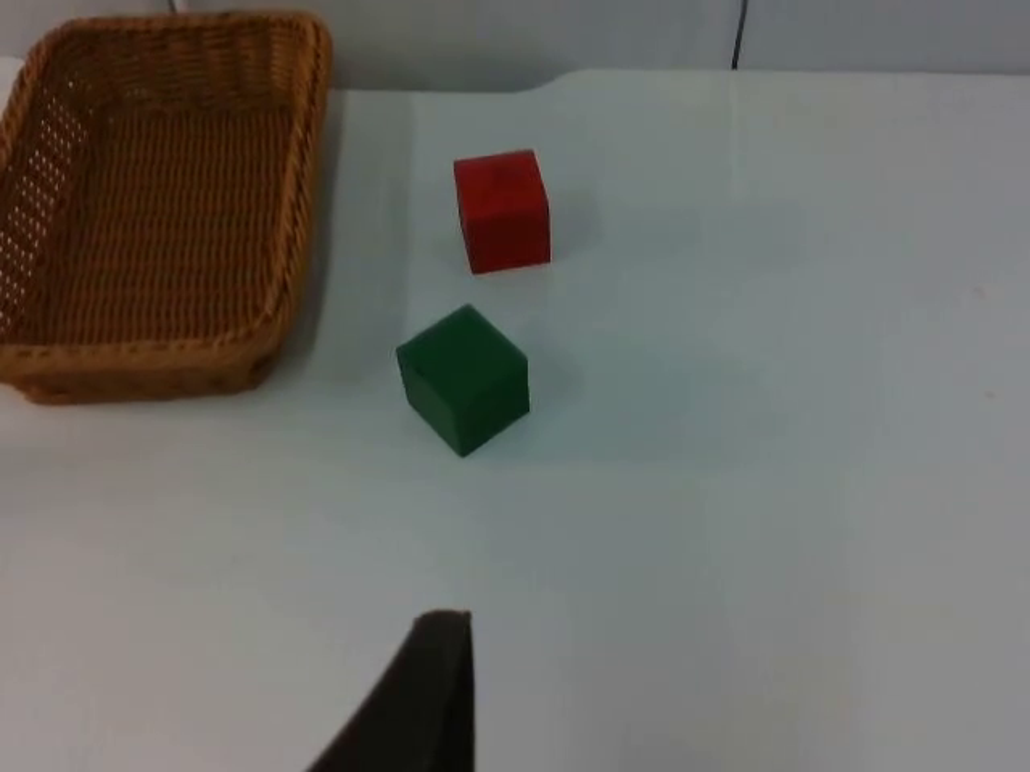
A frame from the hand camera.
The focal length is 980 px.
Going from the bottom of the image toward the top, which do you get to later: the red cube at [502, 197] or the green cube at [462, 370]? the red cube
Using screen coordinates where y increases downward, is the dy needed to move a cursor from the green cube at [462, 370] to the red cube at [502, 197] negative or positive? negative
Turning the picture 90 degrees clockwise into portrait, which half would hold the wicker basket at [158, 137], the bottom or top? top
